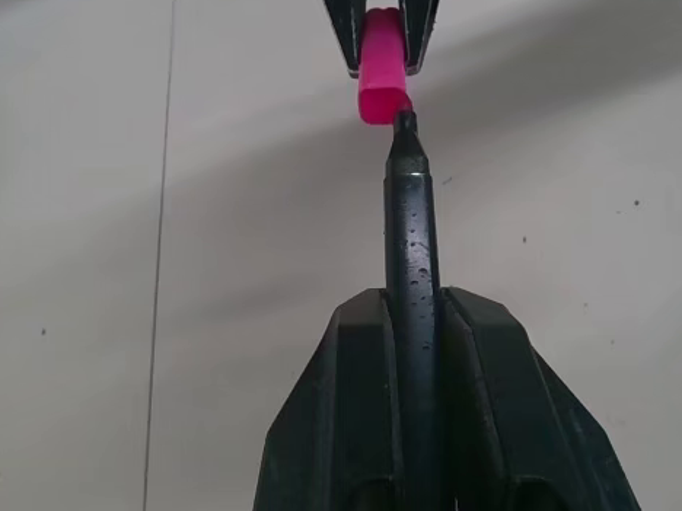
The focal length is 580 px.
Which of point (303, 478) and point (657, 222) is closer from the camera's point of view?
point (303, 478)

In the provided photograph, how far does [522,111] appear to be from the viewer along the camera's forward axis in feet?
0.84

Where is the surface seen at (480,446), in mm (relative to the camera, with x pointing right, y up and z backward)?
(16, -22, -64)

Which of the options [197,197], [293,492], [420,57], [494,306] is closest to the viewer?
[293,492]

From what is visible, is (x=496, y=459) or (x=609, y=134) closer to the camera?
(x=496, y=459)

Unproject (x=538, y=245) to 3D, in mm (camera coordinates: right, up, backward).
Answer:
(78, 4, -224)

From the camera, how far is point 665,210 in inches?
8.37

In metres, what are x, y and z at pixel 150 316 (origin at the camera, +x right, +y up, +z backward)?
(-0.094, -0.030, -0.288)

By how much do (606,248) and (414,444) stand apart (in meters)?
0.17

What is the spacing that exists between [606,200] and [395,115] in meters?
0.14

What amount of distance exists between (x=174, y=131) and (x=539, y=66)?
21.2 centimetres

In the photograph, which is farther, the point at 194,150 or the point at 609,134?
the point at 194,150

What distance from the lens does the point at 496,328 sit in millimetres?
76

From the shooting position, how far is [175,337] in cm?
27.5

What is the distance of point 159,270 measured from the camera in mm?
300

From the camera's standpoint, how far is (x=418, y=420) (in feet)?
0.26

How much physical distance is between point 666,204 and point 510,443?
0.19 m

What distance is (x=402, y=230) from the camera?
9.8 cm

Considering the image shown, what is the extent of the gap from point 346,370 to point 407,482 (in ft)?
0.06

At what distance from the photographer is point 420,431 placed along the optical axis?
78 mm

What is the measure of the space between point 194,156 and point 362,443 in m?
0.29

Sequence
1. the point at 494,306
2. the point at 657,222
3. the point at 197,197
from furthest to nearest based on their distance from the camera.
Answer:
the point at 197,197
the point at 657,222
the point at 494,306

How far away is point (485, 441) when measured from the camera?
0.06 metres
